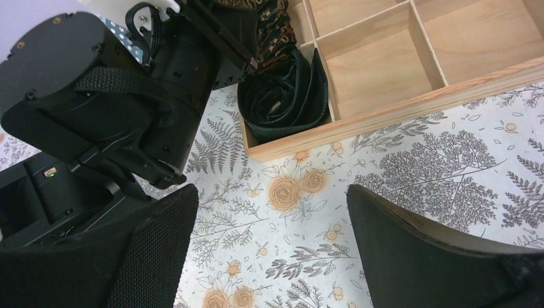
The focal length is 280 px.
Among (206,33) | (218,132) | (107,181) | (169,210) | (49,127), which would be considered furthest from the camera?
(218,132)

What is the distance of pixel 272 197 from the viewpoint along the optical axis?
14.15 inches

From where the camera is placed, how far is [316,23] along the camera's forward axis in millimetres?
385

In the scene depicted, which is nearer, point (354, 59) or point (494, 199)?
point (494, 199)

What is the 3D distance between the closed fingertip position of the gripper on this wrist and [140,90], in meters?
0.09

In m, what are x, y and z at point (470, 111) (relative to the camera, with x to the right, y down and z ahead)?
(0.209, -0.048, 0.294)

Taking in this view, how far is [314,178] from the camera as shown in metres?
0.34

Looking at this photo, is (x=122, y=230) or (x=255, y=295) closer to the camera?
(x=122, y=230)

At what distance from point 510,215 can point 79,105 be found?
1.173ft

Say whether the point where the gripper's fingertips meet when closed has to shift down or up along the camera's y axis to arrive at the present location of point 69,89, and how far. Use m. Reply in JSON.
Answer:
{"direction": "up", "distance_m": 0.051}

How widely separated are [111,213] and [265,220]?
7.96 inches

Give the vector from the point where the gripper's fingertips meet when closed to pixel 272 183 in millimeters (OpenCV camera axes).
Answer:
(-2, 16, 215)

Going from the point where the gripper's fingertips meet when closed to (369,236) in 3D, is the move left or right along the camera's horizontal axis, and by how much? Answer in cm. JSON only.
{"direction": "right", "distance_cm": 4.1}

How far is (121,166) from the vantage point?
189 millimetres

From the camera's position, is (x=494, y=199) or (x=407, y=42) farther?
(x=407, y=42)

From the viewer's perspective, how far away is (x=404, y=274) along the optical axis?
0.09 meters

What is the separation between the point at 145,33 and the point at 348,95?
232 millimetres

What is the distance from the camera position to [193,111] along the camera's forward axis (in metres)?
0.22

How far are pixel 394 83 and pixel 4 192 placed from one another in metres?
0.37

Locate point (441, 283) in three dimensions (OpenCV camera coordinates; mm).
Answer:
(41, 31, 68)

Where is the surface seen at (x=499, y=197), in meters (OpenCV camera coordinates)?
(0.220, 0.040, 0.268)

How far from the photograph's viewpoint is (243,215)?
0.37 m

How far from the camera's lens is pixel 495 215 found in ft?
0.87

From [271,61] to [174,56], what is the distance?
144mm

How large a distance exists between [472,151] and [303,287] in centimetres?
23.6

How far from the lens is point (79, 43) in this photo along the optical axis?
0.445 ft

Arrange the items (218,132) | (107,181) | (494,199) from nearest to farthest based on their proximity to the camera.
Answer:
(107,181)
(494,199)
(218,132)
